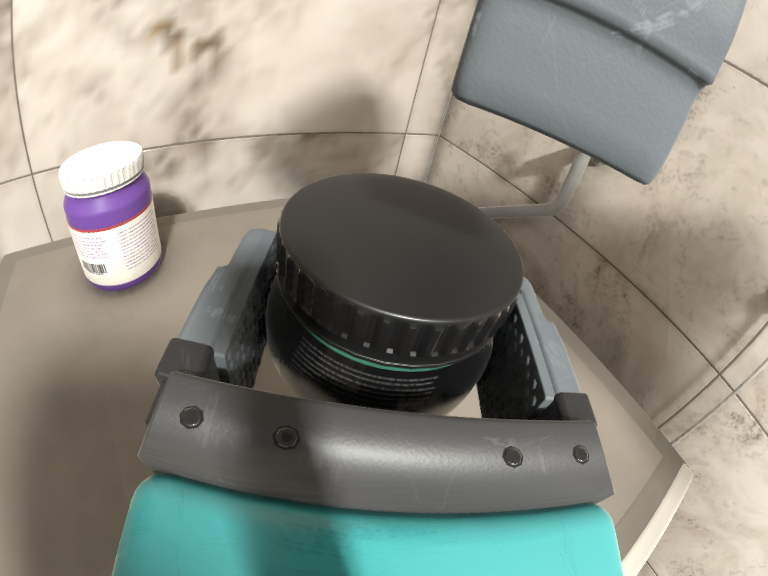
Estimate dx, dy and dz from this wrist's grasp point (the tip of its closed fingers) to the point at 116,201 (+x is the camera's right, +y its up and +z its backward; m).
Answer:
(-0.208, 0.069, -0.093)

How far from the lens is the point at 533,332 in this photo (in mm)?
103

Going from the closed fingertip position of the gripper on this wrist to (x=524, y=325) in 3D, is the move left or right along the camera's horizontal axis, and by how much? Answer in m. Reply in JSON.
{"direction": "right", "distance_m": 0.042}

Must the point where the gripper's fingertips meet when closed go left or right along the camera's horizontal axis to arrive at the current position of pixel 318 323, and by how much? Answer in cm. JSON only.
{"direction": "left", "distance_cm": 1.7}

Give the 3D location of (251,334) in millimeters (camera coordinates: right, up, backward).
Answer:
(-38, -13, -99)

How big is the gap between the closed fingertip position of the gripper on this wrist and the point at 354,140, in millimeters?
494

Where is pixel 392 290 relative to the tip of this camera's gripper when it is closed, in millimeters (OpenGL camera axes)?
(2, 1, 49)

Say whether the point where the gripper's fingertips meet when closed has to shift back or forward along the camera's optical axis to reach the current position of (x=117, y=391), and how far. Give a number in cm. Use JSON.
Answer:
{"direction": "forward", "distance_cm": 7.5}

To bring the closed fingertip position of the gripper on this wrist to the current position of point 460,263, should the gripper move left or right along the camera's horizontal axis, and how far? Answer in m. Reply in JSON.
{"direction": "right", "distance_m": 0.020}

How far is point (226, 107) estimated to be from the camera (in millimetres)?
417

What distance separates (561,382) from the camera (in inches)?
3.48

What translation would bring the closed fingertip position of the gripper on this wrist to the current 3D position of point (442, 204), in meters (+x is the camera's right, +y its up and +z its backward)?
(0.020, 0.030, 0.011)

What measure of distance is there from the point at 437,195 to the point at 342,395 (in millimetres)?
75

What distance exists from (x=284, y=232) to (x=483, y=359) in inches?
2.77

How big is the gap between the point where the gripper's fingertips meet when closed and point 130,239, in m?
0.245

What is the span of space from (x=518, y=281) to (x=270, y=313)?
0.243 feet

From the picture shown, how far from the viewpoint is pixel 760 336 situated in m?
0.244

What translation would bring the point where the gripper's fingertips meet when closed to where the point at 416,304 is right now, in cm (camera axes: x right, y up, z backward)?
(0.7, -0.2, 5.1)

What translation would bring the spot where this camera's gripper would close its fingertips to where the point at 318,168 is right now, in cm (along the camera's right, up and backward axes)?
(-10.7, 19.5, -43.1)

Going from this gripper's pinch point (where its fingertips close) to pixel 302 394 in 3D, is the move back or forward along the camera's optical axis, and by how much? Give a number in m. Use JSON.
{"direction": "back", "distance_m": 0.027}
